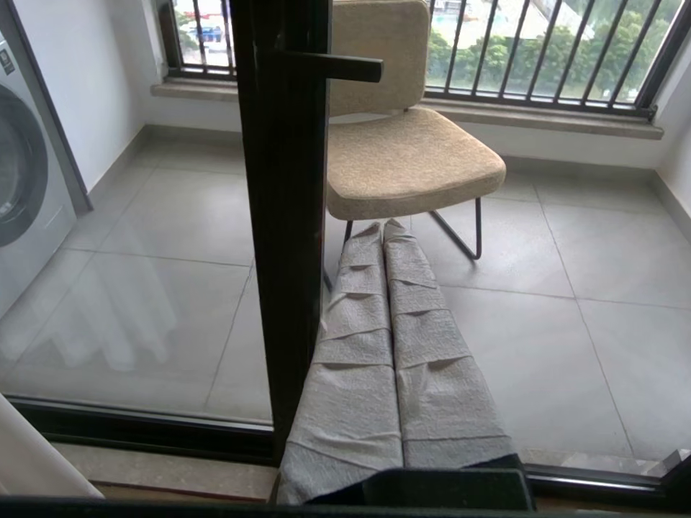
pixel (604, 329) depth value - 151.5 centimetres
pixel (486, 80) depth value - 205.2 centimetres
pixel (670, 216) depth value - 198.6 centimetres
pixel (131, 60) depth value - 197.1 centimetres
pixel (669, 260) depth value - 177.3 centimetres
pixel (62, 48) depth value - 159.2 centimetres
